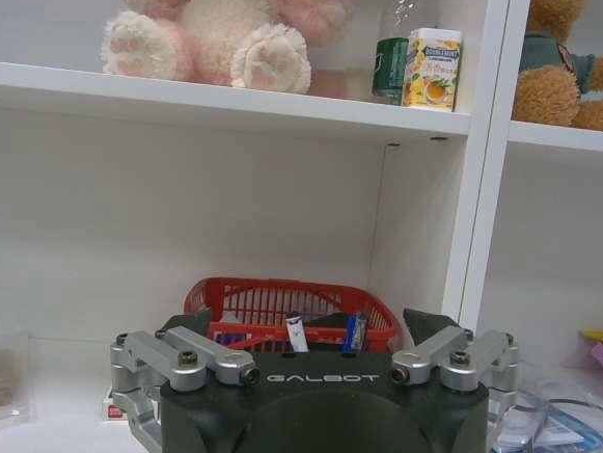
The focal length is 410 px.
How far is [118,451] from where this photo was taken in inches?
15.12

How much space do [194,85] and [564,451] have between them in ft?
1.652

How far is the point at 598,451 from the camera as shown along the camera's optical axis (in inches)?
17.29

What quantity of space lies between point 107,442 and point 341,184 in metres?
0.426

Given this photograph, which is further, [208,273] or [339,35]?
[208,273]

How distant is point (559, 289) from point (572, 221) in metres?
0.112

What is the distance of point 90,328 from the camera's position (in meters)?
0.590

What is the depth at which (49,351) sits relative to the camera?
54.9cm

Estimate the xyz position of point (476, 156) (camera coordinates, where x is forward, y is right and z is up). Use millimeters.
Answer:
(369, 158, 63)

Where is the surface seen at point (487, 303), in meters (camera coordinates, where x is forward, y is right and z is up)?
(0.658, 0.298, -0.124)

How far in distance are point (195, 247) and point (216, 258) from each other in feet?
0.111

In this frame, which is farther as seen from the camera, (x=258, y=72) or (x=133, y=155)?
(x=133, y=155)

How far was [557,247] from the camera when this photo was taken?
657mm

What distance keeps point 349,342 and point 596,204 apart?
1.660ft

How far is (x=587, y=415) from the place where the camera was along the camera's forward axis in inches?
19.48

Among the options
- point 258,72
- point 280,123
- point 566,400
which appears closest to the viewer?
point 258,72

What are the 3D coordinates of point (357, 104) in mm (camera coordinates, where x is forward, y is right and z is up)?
(350, 48, 105)

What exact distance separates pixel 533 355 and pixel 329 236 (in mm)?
405

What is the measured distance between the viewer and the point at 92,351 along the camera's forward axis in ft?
1.844

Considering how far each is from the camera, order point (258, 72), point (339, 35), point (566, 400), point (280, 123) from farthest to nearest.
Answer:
point (566, 400), point (339, 35), point (280, 123), point (258, 72)

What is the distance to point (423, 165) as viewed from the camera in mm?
456

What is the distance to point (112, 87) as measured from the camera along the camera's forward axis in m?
0.323
